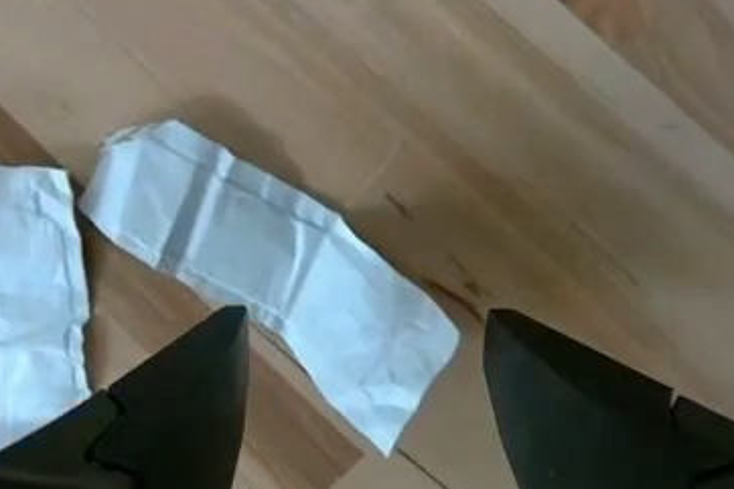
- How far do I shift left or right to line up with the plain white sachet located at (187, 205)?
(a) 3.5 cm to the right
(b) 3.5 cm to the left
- (b)
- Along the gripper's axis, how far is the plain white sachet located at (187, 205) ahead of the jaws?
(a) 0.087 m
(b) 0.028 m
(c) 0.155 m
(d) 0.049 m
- (b)
